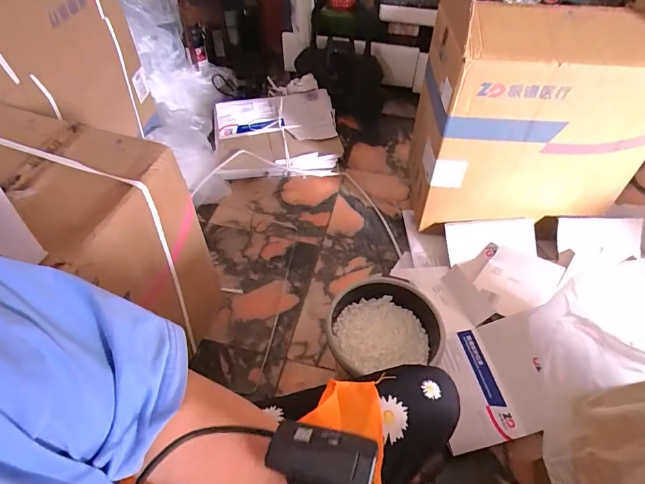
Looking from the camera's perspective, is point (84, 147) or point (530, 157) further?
point (530, 157)

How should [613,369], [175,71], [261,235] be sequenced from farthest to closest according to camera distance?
[175,71], [261,235], [613,369]

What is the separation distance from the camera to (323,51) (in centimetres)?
150.4

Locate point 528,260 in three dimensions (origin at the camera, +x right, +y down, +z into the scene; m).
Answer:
(0.564, 0.050, 1.095)

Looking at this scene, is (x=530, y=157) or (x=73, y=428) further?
(x=530, y=157)

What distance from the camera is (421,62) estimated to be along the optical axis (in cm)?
161.4

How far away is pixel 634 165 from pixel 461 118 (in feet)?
1.566

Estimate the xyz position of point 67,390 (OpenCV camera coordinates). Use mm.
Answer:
(-152, 89, 238)

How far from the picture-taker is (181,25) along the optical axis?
146.5 centimetres

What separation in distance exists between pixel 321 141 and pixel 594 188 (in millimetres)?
837

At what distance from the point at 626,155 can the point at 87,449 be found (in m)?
1.245

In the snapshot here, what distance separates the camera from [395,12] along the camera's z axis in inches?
59.31

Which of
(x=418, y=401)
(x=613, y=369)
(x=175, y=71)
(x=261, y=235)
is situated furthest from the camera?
(x=175, y=71)

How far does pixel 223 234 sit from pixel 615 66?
1.093 m

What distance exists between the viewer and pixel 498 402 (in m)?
0.913

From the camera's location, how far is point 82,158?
740mm

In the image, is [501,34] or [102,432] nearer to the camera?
[102,432]

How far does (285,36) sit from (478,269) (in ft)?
3.896

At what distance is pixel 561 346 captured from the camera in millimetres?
592

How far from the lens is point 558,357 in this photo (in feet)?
1.966

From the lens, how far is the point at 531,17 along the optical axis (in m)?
0.937

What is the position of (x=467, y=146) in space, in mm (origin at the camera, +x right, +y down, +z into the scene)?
(372, -244, 1027)

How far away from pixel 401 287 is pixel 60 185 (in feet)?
2.255
